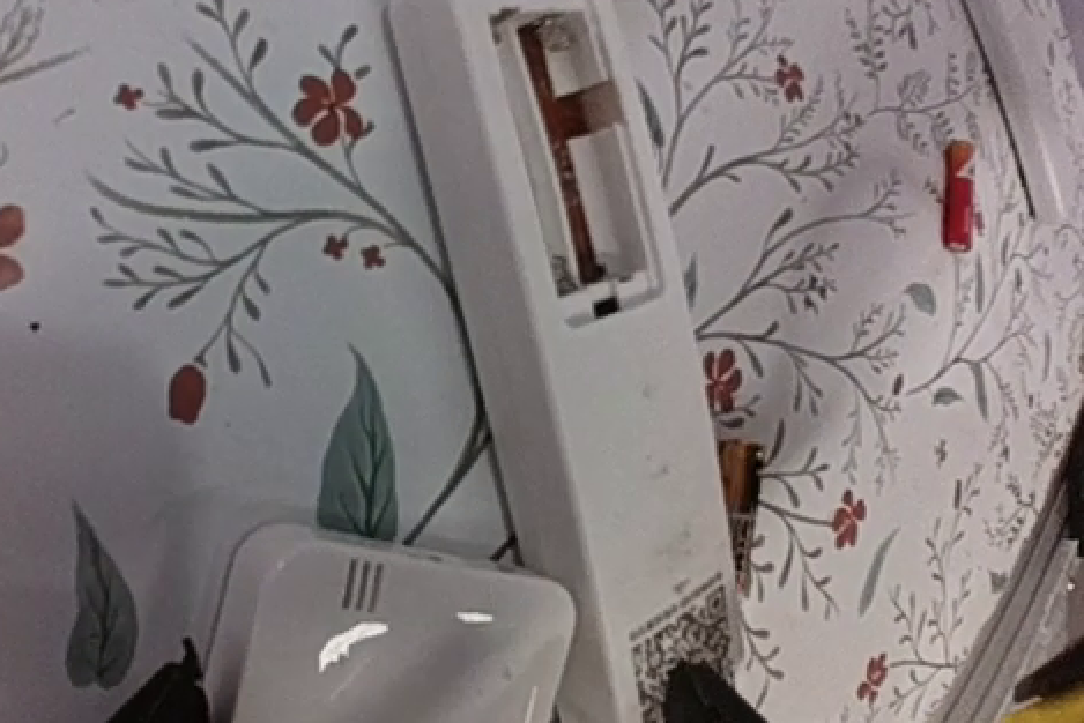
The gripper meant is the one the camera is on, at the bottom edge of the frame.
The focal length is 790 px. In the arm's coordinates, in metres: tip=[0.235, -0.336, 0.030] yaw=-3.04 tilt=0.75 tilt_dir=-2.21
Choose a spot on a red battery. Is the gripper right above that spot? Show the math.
Red battery: at (962, 153)
Where the gripper would land: (410, 687)
Gap right in the image ≈ 0.237 m
Gap up in the image ≈ 0.119 m
Image right, in the arm's axes = (cos(yaw), sin(yaw)) = (cos(-3.04), sin(-3.04)) = (-0.995, -0.101)
Image up, in the arm's axes = (-sin(yaw), cos(yaw)) = (0.101, -0.995)
Move = gap right · image right + gap up · image up = 0.237 · (-0.995, -0.101) + 0.119 · (0.101, -0.995) = (-0.224, -0.142) m
Goal = tip + move = (0.235, -0.336) + (-0.224, -0.142) = (0.011, -0.478) m
Distance to move = √((-0.224)² + (-0.142)²) = 0.265 m
Lined up (within 0.02 m)? 0.265 ≥ 0.02, so no
